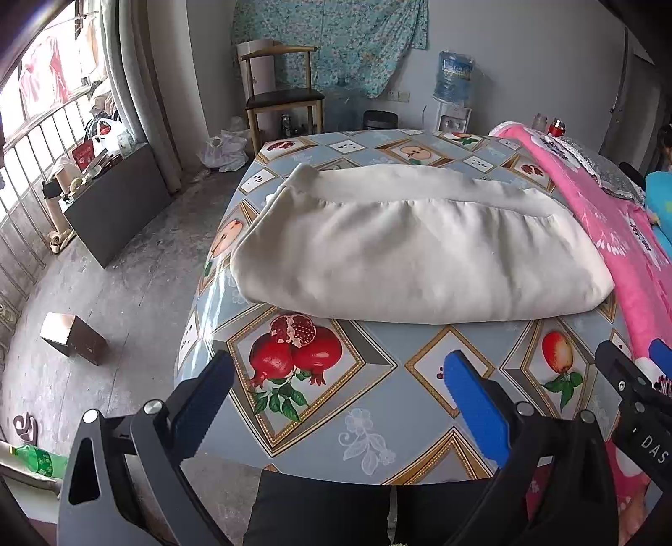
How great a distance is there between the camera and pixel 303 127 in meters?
1.637

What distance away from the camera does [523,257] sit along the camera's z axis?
25.1cm

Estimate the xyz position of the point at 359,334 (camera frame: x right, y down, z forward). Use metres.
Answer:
(0.021, 0.048, 0.232)

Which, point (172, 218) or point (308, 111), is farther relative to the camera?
point (308, 111)

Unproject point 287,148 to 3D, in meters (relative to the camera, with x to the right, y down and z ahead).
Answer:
(-0.102, -0.279, 0.482)

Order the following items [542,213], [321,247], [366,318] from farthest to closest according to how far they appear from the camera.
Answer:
[542,213]
[321,247]
[366,318]

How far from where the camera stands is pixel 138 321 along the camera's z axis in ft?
2.445

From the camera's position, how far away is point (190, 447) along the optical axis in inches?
2.49

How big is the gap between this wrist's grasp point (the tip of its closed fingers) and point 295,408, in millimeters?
95

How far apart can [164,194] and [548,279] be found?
154.4 cm

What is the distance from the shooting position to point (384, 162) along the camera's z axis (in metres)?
0.438

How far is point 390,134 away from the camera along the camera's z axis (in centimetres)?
53.2

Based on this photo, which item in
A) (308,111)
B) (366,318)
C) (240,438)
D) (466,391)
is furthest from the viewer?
(308,111)

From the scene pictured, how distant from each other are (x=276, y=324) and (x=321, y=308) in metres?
0.051

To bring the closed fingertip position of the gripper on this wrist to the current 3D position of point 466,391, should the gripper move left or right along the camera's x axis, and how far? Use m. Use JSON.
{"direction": "right", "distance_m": 0.052}

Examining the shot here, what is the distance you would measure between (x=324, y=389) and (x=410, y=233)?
0.603 feet

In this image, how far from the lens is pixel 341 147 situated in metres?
0.480

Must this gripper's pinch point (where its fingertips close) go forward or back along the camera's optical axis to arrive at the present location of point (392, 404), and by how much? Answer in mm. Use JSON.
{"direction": "forward", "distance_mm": 59}

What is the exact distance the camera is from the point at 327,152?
46.5 cm

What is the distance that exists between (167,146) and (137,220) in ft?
1.552

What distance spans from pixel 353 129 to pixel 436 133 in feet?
3.983

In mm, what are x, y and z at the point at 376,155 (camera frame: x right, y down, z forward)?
(78, -247, 458)

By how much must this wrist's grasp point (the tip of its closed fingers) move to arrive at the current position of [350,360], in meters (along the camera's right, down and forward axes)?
(0.012, 0.033, 0.085)

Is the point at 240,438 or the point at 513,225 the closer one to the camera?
the point at 240,438

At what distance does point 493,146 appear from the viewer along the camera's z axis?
0.496 m

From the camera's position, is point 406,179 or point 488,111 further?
point 488,111

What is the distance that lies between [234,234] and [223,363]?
0.868 ft
